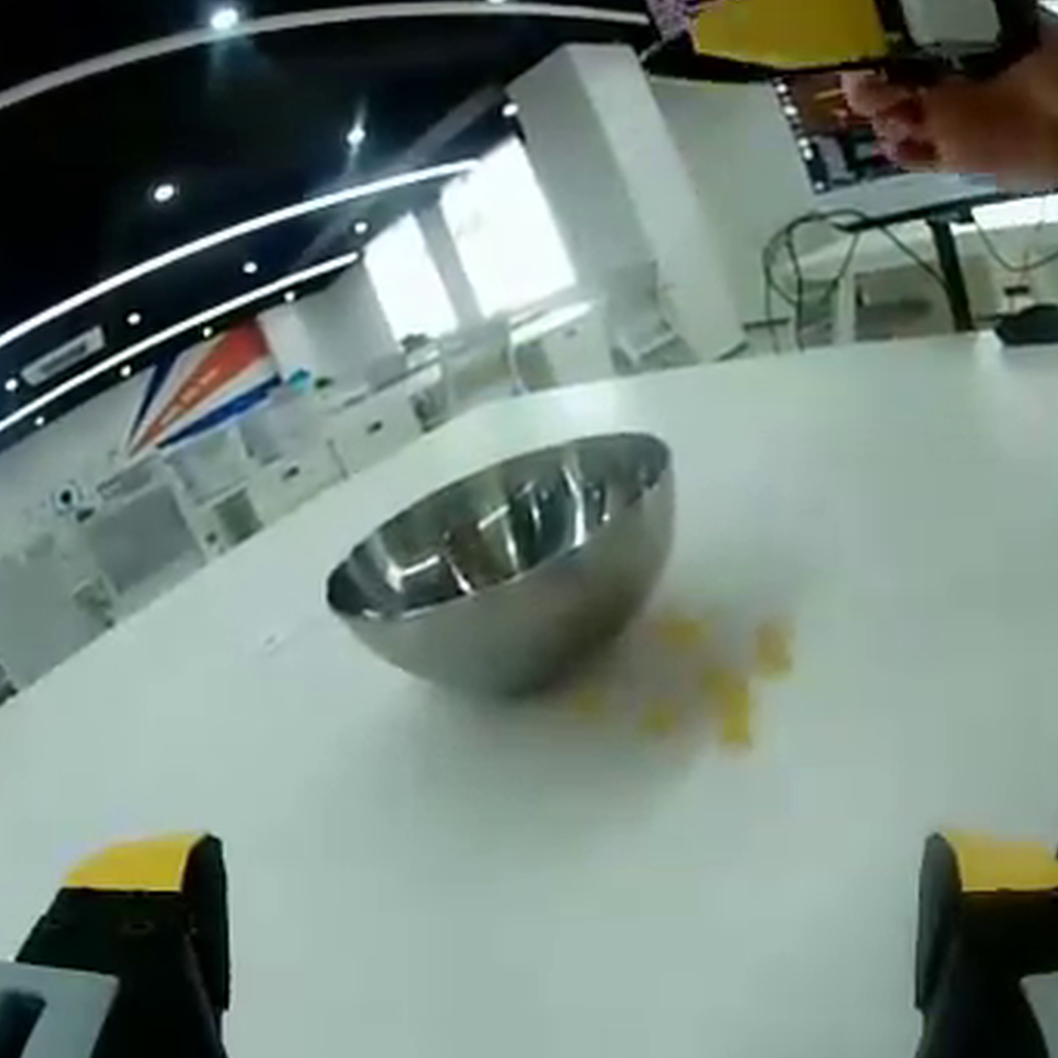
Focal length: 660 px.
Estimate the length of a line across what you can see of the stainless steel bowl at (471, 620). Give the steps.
True size ~ 15.1 cm
Opposite edges: (368, 649), (673, 497)
Size in pixels = sqrt((673 - 368)**2 + (649 - 497)**2) = 341 px
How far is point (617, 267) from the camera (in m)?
3.965
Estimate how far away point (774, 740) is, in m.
0.241
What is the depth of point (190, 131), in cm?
286.1
